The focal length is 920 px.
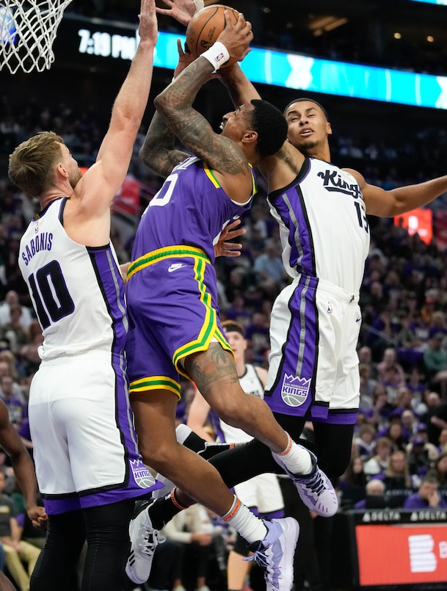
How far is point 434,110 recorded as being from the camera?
2702 cm

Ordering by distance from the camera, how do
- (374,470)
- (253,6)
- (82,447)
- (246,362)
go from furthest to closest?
(253,6)
(246,362)
(374,470)
(82,447)

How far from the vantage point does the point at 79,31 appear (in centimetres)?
2100

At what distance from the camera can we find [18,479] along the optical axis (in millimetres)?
5790

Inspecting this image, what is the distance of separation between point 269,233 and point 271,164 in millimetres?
15686

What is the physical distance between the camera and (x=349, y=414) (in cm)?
534

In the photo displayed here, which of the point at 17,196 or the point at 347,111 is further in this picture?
the point at 347,111

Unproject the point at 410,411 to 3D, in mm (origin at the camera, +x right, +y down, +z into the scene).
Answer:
(3029, 1877, 14834)

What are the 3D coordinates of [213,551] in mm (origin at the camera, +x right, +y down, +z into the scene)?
(-102, 2750, 9801)

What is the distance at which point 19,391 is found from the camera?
37.0 ft

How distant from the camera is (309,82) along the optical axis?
2441 centimetres

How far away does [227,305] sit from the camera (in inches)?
676

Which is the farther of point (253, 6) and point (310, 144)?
point (253, 6)

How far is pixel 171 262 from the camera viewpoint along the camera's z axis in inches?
187

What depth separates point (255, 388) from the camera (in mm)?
8313

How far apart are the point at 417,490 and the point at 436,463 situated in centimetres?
64

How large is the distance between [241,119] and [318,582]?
239 inches

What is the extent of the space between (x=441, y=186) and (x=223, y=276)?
40.4ft

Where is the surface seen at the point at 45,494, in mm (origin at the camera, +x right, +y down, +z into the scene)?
(-830, 926, 4247)

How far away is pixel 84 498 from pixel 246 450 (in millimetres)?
1367

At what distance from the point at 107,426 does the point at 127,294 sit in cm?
92

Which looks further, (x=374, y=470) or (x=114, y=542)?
(x=374, y=470)

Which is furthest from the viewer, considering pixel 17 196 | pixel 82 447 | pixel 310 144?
pixel 17 196
